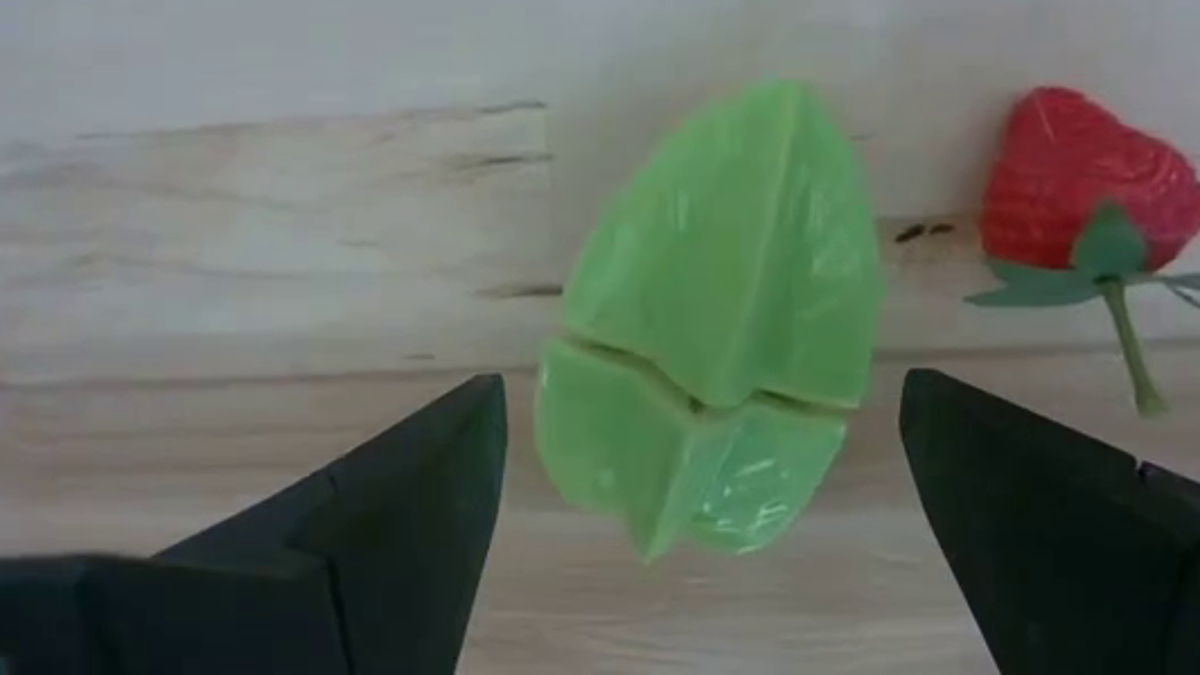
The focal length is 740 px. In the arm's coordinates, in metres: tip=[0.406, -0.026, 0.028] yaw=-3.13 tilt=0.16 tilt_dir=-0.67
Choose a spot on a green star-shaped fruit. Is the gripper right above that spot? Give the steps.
Green star-shaped fruit: pixel (718, 321)
Where the gripper would land: (708, 398)
Gap right in the image ~ 0.001 m
Gap up in the image ~ 0.014 m
Image right, in the arm's axes = (cos(yaw), sin(yaw)) = (cos(-3.13), sin(-3.13)) = (-1.000, -0.012)
Image up, in the arm's axes = (-sin(yaw), cos(yaw)) = (0.012, -1.000)
Move = gap right * image right + gap up * image up = 0.001 * (-1.000, -0.012) + 0.014 * (0.012, -1.000) = (-0.001, -0.014) m
Target = tip + move = (0.406, -0.026) + (-0.001, -0.014) = (0.405, -0.040) m
Length of the move = sqrt((-0.001)**2 + (-0.014)**2) = 0.014 m
Lined up (within 0.02 m)? 0.014 < 0.02, so yes
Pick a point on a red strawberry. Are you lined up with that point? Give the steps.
Red strawberry: pixel (1088, 195)
Where the gripper would land: (708, 398)
Gap right in the image ~ 0.055 m
Gap up in the image ~ 0.030 m
Image right, in the arm's axes = (cos(yaw), sin(yaw)) = (cos(-3.13), sin(-3.13)) = (-1.000, -0.012)
Image up, in the arm's axes = (-sin(yaw), cos(yaw)) = (0.012, -1.000)
Move = gap right * image right + gap up * image up = 0.055 * (-1.000, -0.012) + 0.030 * (0.012, -1.000) = (-0.055, -0.031) m
Target = tip + move = (0.406, -0.026) + (-0.055, -0.031) = (0.351, -0.057) m
Length of the move = sqrt((-0.055)**2 + (-0.031)**2) = 0.063 m
Lined up (within 0.02 m)? 0.063 >= 0.02, so no
